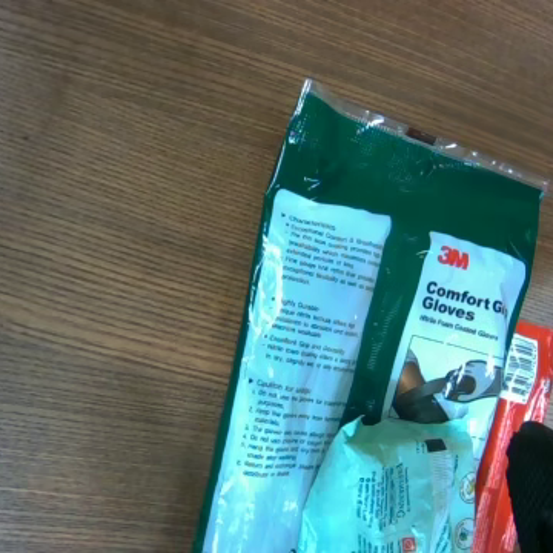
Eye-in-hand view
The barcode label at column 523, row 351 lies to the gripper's right.
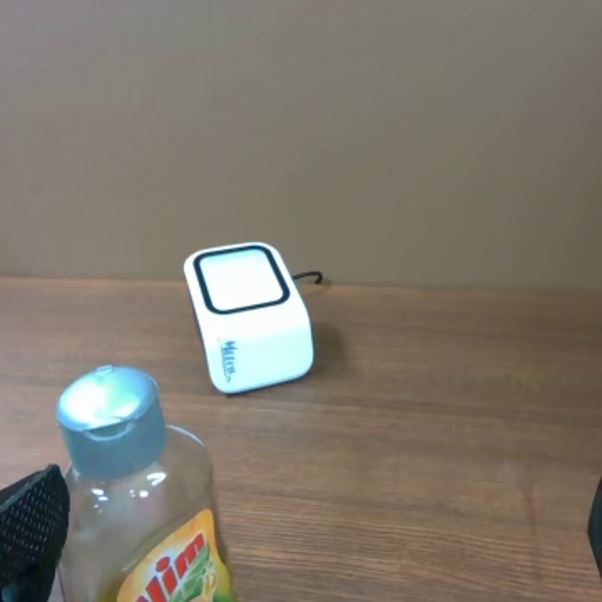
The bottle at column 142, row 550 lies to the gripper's left.
